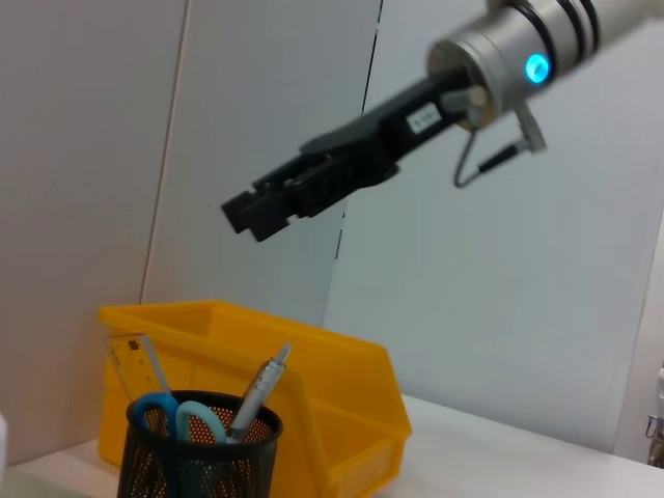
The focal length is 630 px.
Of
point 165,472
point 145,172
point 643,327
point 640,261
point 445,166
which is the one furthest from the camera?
point 643,327

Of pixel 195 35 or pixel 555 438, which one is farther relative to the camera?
pixel 555 438

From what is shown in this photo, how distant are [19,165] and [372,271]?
54.9 centimetres

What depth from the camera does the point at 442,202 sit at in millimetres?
856

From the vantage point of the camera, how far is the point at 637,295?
29.89 inches

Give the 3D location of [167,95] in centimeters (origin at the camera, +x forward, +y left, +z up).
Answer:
(54.2, 13.4, 13.3)

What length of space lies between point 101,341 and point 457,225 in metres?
0.496

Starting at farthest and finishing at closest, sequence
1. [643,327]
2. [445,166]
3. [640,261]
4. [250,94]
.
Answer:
[643,327] > [445,166] > [640,261] > [250,94]

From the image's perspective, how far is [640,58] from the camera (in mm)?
766

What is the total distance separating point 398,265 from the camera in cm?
87.9

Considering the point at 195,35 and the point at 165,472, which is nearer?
the point at 165,472

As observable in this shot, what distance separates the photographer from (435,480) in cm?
58.3

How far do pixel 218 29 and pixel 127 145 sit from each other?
0.154 m

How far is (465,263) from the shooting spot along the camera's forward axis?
2.761ft

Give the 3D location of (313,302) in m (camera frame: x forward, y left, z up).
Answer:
(0.881, 0.015, -0.072)

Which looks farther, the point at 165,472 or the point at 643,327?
the point at 643,327

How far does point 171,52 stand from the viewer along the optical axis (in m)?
0.536

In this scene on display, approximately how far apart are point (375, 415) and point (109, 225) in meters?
0.265

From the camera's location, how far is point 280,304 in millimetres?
797

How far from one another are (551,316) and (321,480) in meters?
0.495

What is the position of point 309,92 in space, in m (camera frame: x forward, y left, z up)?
(0.761, 0.018, 0.191)

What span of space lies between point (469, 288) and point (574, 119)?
9.79 inches

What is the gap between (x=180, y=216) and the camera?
23.09 inches
